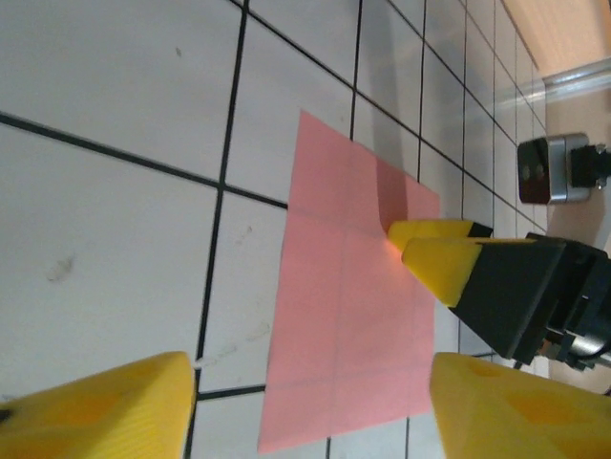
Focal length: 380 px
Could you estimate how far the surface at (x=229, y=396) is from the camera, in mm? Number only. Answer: 185
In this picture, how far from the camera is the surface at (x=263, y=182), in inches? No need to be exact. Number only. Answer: 8
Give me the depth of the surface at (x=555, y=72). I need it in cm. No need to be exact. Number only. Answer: 76
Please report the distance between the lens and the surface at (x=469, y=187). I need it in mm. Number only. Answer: 425
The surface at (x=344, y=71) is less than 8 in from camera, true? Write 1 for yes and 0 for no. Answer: 0
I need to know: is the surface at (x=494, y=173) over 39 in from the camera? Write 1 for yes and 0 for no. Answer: 0
